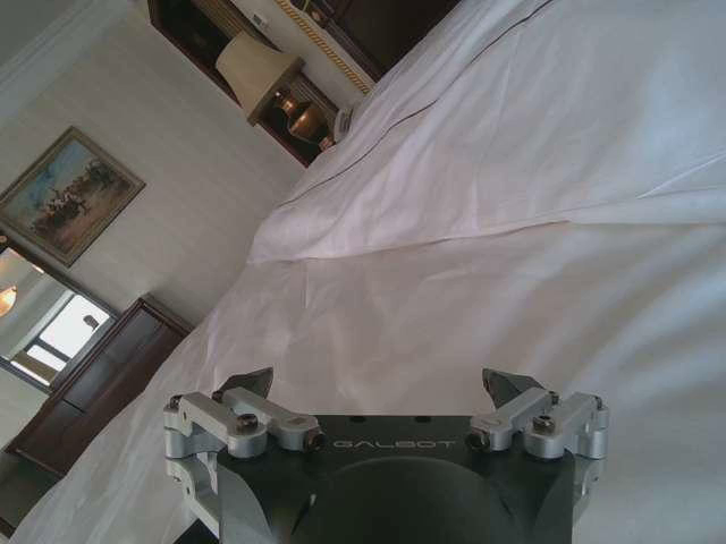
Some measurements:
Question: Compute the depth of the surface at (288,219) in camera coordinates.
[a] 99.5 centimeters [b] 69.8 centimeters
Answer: [a] 99.5 centimeters

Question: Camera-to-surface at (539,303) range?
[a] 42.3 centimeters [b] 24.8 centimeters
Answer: [b] 24.8 centimeters

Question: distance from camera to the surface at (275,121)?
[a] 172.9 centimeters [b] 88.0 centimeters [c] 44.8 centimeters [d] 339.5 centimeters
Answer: [d] 339.5 centimeters

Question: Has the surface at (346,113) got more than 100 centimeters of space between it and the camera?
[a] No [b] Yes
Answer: [b] Yes

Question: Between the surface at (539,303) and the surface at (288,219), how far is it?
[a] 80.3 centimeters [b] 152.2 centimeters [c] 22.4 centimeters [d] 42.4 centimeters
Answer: [a] 80.3 centimeters

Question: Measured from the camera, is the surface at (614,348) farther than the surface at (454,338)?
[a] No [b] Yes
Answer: [a] No

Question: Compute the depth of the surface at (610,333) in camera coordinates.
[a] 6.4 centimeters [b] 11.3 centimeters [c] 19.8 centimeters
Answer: [c] 19.8 centimeters

